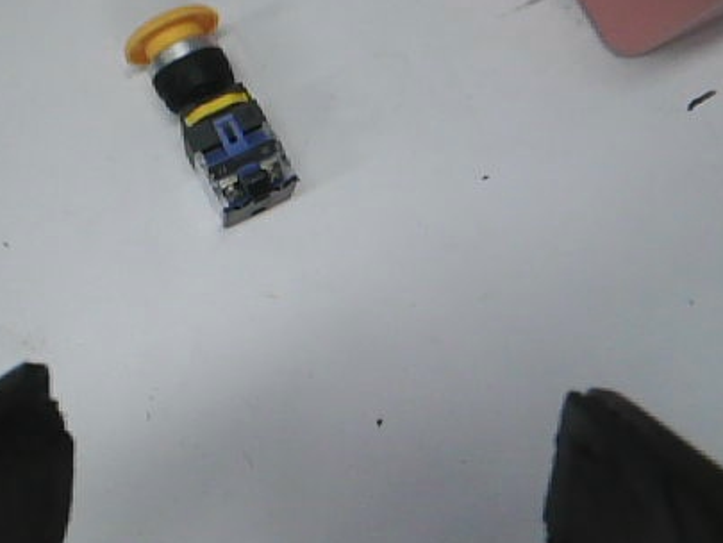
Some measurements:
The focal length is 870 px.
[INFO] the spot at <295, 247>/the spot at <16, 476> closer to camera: spot at <16, 476>
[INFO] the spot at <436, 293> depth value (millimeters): 341
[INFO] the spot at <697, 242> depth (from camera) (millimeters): 362
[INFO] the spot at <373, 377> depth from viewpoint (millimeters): 332
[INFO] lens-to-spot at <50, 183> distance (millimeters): 324
